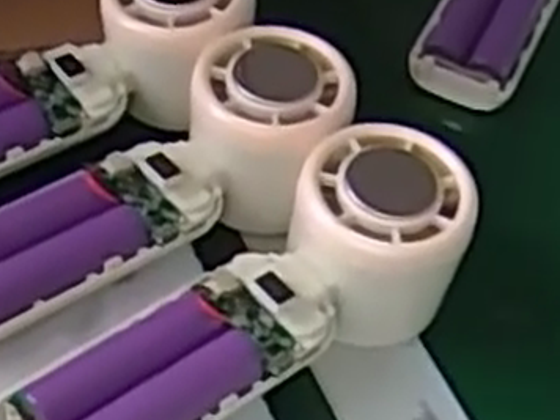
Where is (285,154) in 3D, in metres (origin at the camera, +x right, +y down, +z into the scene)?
(0.001, -0.018, 0.402)

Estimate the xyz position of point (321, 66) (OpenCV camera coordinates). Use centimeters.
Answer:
(1.4, -4.9, 41.8)

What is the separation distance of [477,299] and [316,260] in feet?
0.624

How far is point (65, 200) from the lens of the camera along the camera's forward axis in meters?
0.387

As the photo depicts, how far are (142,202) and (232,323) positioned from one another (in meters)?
0.054

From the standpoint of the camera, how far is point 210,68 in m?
0.414

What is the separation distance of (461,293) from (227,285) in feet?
0.681

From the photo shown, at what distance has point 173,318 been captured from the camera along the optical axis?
0.366 metres

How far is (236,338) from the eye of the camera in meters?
0.367

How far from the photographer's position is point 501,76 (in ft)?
1.633

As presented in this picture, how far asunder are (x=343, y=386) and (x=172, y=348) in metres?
0.067

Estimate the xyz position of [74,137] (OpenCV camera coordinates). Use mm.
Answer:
(-74, -26, 425)

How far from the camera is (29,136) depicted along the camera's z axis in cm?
42.1

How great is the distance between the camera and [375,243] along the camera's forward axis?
37.3 centimetres

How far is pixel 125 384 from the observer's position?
34.8cm

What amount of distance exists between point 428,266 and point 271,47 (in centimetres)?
10.0

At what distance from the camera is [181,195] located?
1.308ft

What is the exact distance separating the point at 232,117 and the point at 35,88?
8.0 centimetres
